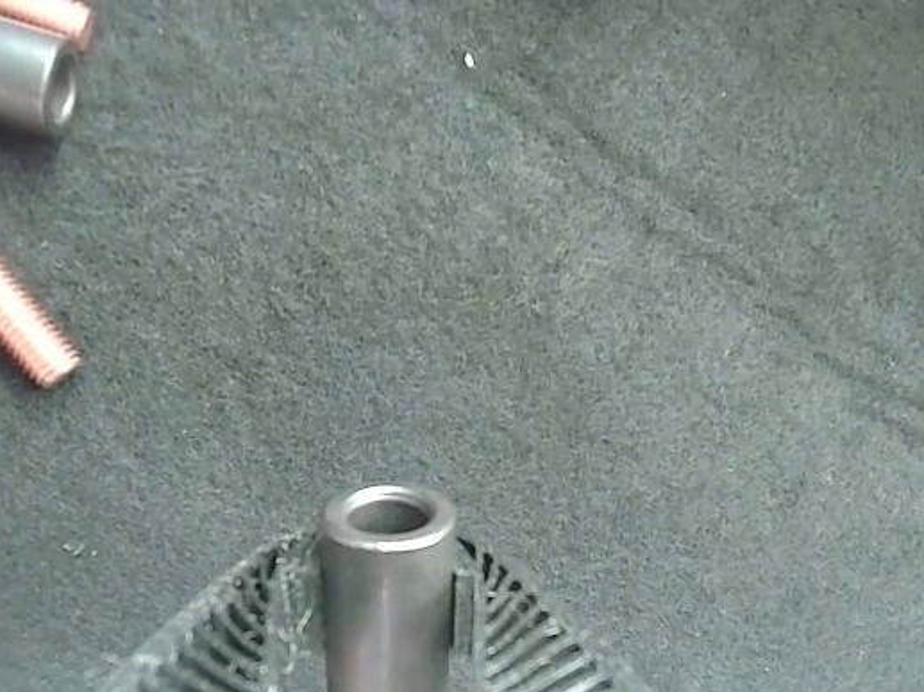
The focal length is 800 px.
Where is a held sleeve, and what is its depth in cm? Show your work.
Position in the image: (388, 626)
Opposite edges: (323, 621), (451, 617)
Size in the image = √((451 − 323)² + (621 − 617)²) = 128 px
Actual size ≈ 2.0 cm
Distance from the camera = focal length × actual size / size in the image = 800 × 2.0 / 128 = 12.5 cm
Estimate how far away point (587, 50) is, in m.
0.178
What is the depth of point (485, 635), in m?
0.107
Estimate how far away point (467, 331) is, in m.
0.172
